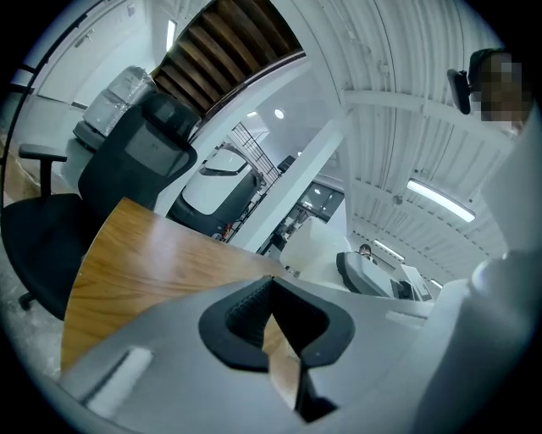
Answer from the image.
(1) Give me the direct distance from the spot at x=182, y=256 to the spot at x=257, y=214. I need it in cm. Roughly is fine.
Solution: 112 centimeters
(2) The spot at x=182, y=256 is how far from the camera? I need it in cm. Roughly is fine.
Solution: 31 centimeters
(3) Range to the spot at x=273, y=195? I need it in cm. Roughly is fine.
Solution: 142 centimeters
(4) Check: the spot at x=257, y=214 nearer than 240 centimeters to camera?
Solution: yes
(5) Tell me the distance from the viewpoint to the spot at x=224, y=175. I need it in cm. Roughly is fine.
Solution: 132 centimeters
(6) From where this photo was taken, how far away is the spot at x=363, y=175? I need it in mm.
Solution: 2312 millimeters
